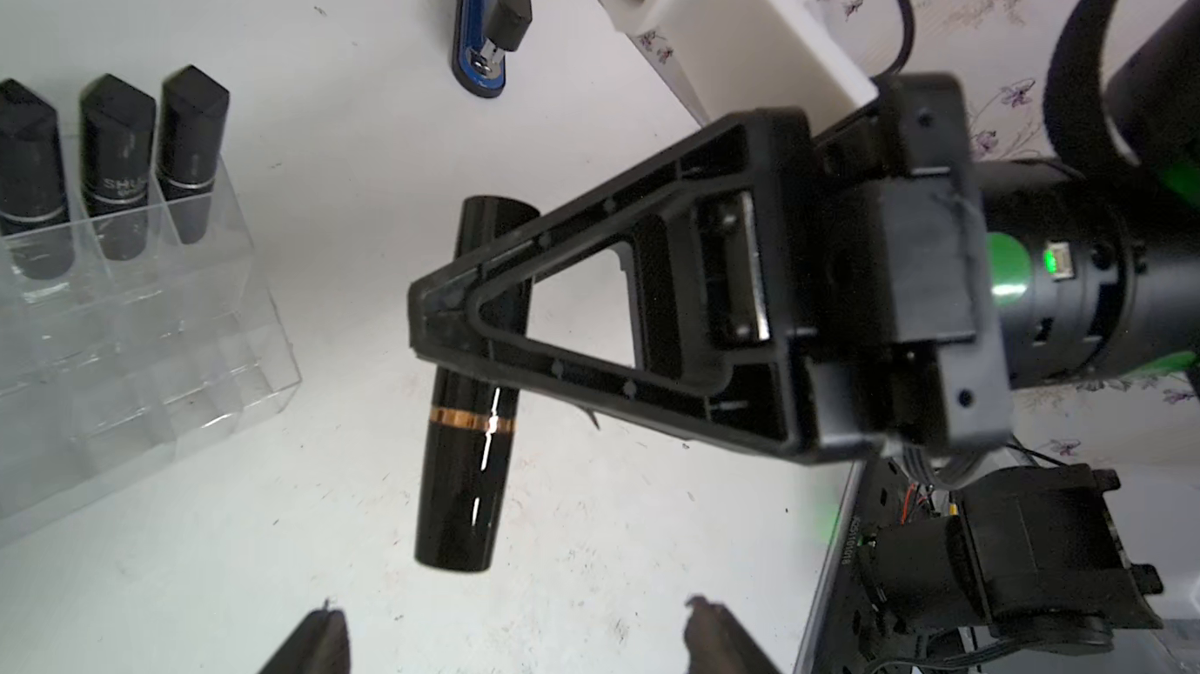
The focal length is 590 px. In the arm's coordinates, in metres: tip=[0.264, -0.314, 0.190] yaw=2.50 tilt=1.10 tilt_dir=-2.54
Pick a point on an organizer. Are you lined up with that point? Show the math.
Organizer: pixel (146, 377)
Where the gripper would land if it went straight down: (278, 657)
Error right in the image ≈ -0.071 m
Error up in the image ≈ 0.093 m
Image right, in the arm's axes = (cos(yaw), sin(yaw)) = (cos(2.50), sin(2.50)) = (-0.801, 0.598)
Image up, in the arm's axes = (-sin(yaw), cos(yaw)) = (-0.598, -0.801)
Move = error right × image right + error up × image up = -0.071 × (-0.801, 0.598) + 0.093 × (-0.598, -0.801) = (0.001, -0.117) m
New position = tip + move = (0.264, -0.314) + (0.001, -0.117) = (0.265, -0.431) m
Distance to move = √(0.001² + (-0.117)²) = 0.117 m
Lined up (within 0.02 m)? 0.117 ≥ 0.02, so no
